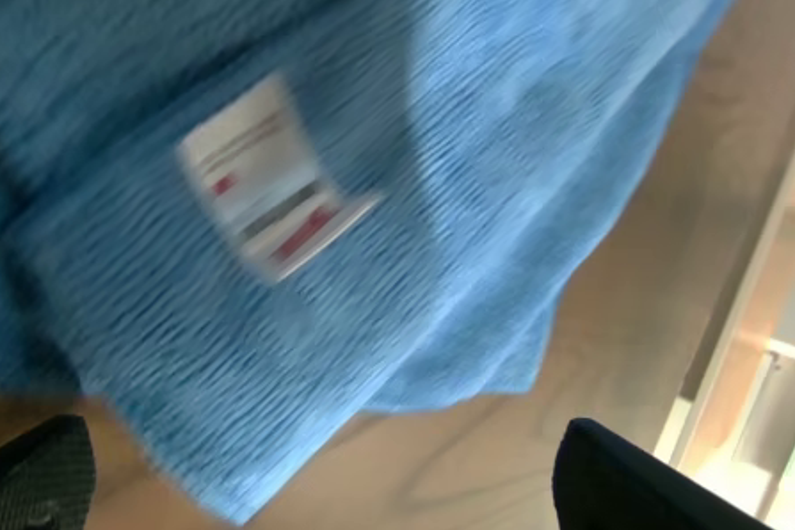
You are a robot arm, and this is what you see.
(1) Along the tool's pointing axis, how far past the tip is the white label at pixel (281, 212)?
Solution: 0.9 inches along the approach axis.
